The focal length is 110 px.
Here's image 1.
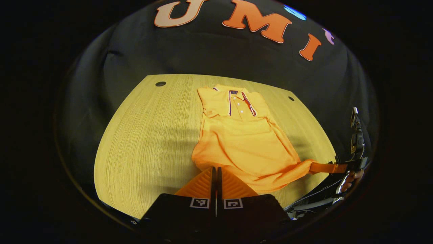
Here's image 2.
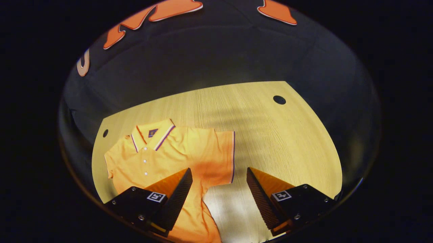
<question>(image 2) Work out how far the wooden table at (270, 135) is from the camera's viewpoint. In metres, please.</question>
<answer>0.256</answer>
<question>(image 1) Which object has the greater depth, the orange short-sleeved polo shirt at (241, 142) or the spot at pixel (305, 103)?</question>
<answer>spot at pixel (305, 103)</answer>
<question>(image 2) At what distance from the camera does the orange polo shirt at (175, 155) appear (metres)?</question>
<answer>0.254</answer>
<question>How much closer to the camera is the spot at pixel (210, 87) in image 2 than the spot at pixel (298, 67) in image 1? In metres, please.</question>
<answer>0.104</answer>
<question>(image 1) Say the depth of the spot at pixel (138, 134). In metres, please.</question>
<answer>0.267</answer>
